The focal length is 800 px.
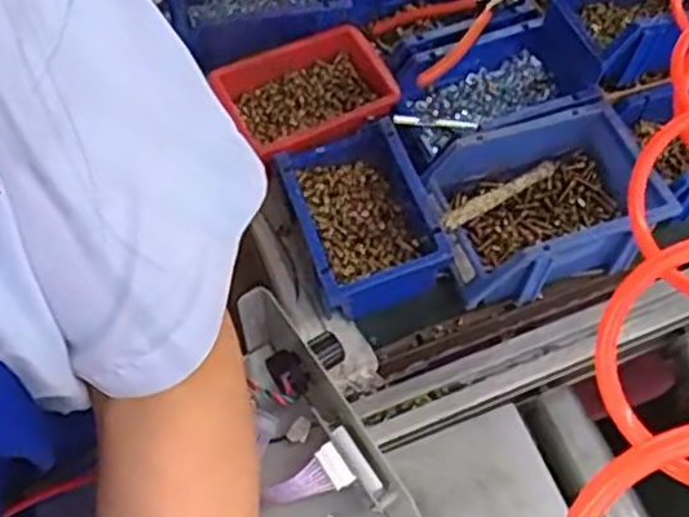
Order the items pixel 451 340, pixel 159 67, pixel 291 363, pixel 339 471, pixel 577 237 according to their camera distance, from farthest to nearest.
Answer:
pixel 451 340 > pixel 577 237 > pixel 291 363 > pixel 339 471 > pixel 159 67

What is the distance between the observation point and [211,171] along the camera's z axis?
0.339 m

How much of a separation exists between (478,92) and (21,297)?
545mm

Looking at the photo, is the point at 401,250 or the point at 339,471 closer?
the point at 339,471

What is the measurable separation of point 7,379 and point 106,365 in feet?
0.116

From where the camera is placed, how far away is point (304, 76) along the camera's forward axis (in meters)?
0.745

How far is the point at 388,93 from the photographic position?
713 mm

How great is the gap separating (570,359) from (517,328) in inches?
2.11

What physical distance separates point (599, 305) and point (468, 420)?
0.523ft

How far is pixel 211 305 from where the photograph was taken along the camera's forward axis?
32.7 cm

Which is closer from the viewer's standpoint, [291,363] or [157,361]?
[157,361]

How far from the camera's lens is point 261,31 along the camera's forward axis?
78.1 centimetres

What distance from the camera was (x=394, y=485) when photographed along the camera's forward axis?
39.6cm

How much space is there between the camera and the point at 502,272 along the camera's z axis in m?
0.608

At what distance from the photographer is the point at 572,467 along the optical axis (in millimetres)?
637

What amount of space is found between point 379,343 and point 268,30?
1.093ft

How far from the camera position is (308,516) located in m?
0.457

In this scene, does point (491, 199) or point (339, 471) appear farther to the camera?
point (491, 199)

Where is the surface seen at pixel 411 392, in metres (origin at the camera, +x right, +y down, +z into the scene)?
(0.055, 0.109, 0.649)

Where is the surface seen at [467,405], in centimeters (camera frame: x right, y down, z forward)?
(10.0, 12.0, 64.8)

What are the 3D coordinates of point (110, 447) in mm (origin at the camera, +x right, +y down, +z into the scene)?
(-97, 78, 337)

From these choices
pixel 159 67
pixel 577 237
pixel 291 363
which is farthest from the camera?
pixel 577 237

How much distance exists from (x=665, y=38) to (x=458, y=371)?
0.330 m
